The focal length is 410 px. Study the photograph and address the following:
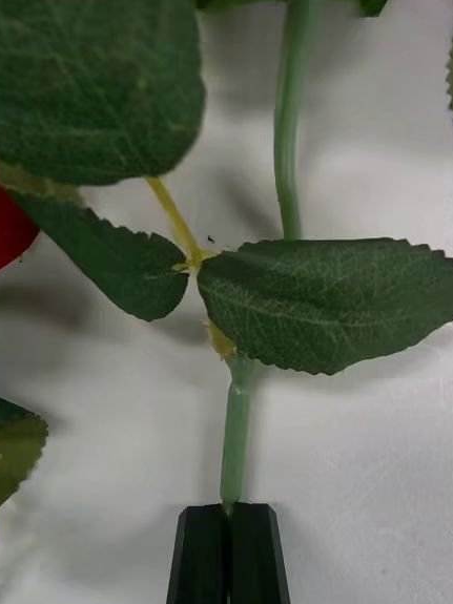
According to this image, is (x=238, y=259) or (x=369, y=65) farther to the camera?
(x=369, y=65)

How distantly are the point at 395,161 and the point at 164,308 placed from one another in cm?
6.7

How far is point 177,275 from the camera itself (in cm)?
7.5

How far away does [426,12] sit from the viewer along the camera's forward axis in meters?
0.10

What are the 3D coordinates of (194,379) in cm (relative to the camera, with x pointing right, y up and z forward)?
(-0.8, -1.9, 10.0)

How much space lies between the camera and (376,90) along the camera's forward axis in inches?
4.01

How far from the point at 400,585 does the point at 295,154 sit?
108 millimetres

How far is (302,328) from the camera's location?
6.6 centimetres

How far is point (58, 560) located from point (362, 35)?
0.489ft

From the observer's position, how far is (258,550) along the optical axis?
0.08 m

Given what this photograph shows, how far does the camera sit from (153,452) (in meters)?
0.10

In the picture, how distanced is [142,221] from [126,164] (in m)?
0.05

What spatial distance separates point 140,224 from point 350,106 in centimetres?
5.9

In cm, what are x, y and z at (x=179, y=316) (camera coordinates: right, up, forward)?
(-1.1, -0.4, 10.0)

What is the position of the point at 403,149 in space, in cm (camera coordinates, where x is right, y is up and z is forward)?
(4.3, 3.7, 10.1)

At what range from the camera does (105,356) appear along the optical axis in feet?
0.33

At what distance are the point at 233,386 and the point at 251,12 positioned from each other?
0.09m

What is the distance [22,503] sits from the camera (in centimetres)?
9.9

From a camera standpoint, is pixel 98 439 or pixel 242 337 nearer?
pixel 242 337

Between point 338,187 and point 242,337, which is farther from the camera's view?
point 338,187

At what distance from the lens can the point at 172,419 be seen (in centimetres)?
9.9
